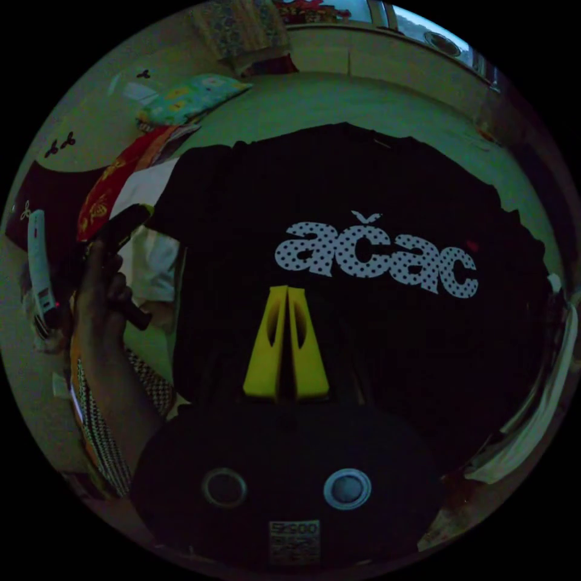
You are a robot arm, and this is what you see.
The real-world distance between the point at (374, 302) and the point at (297, 276) is approximately 6.2 inches.
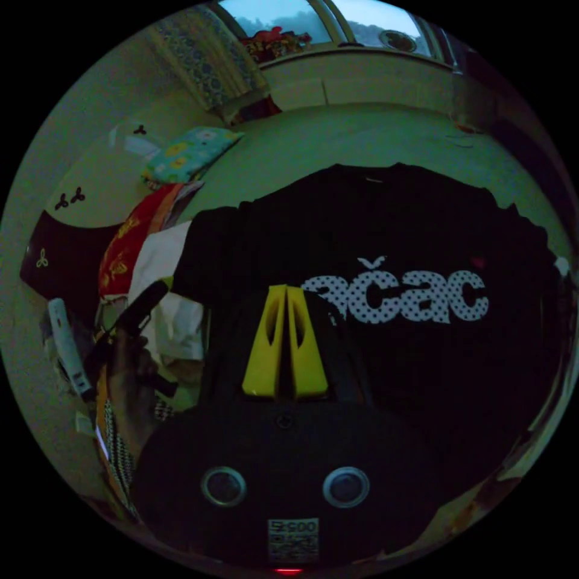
The real-world distance between the point at (243, 181) and the point at (159, 240) is approximately 18.5 inches.
